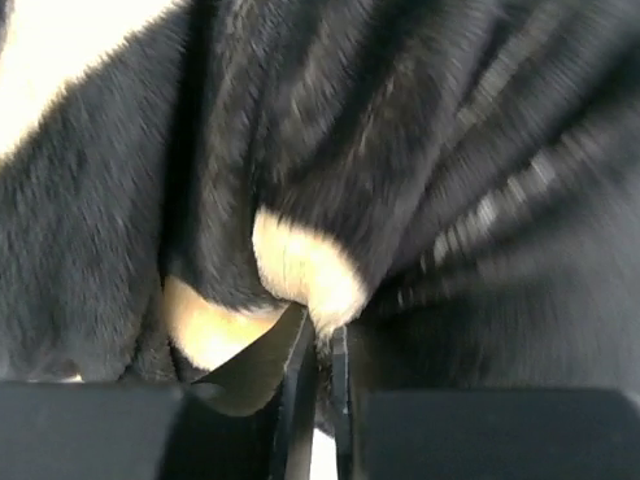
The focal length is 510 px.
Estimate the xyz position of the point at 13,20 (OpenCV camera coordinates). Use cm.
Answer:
(-6.5, -4.6, 11.1)

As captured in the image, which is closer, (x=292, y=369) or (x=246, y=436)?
(x=246, y=436)

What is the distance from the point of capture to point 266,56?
4.53 inches

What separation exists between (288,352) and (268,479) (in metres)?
0.027

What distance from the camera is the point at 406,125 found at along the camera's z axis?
0.359 ft

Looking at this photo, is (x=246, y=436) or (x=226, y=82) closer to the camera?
(x=246, y=436)

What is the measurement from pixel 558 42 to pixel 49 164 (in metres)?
0.121

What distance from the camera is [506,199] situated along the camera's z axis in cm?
12.1

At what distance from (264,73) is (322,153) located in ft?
0.074

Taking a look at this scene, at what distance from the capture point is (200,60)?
0.398 feet

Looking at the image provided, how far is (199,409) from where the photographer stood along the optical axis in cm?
4.3

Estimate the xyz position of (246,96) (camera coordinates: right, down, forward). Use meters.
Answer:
(-0.017, -0.033, 0.117)

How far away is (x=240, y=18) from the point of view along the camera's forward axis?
114 mm

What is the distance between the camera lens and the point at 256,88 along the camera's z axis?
117 mm

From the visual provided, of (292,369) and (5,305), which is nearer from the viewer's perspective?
(292,369)

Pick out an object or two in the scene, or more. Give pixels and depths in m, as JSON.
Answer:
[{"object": "pillowcase", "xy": [482, 118], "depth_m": 0.118}]

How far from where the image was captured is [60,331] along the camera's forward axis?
0.425 ft
